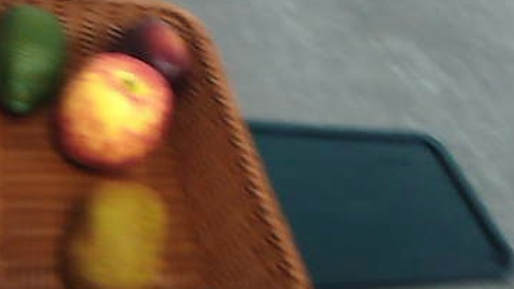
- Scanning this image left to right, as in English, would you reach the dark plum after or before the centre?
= before
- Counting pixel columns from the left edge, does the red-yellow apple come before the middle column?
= yes
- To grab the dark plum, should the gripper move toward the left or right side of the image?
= left
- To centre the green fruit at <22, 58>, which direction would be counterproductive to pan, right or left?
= right
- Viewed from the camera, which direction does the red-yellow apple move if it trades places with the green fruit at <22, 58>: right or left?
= left
